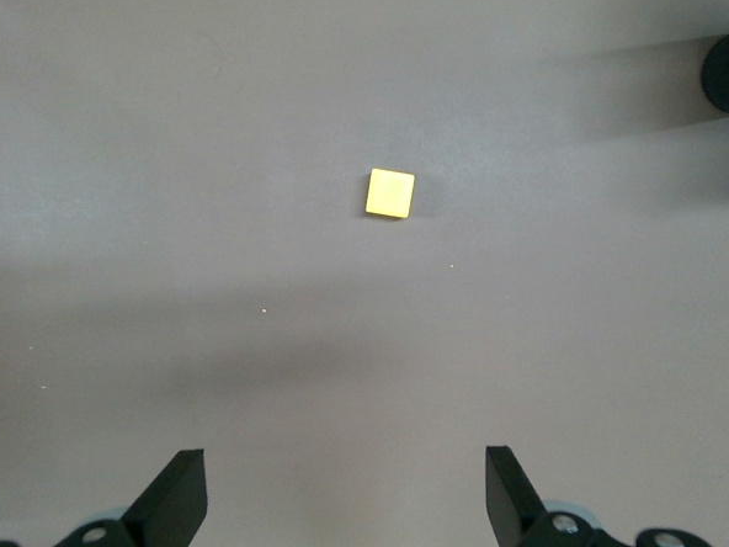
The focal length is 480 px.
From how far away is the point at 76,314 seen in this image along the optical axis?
2.044 ft

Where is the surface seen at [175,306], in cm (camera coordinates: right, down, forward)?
(-24.3, 4.2, 61.7)

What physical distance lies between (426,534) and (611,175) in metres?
0.533

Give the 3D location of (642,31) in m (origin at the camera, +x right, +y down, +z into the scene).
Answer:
(0.328, -0.286, 0.554)

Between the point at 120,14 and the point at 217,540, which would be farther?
the point at 217,540

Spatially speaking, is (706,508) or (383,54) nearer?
(383,54)

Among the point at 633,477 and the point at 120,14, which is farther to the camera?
the point at 633,477

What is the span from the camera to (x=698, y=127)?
565 mm

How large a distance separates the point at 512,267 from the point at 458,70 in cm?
24.8

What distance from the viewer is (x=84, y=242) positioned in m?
0.610

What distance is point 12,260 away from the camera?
2.022ft

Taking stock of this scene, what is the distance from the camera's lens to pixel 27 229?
61.0cm

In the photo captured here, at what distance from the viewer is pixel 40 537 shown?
668mm

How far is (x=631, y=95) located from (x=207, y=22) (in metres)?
0.513

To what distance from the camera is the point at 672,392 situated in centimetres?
61.0

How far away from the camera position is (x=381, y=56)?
569mm

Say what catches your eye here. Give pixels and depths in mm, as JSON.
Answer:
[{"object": "block", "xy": [390, 192], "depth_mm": 538}]

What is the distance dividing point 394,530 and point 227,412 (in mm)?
283
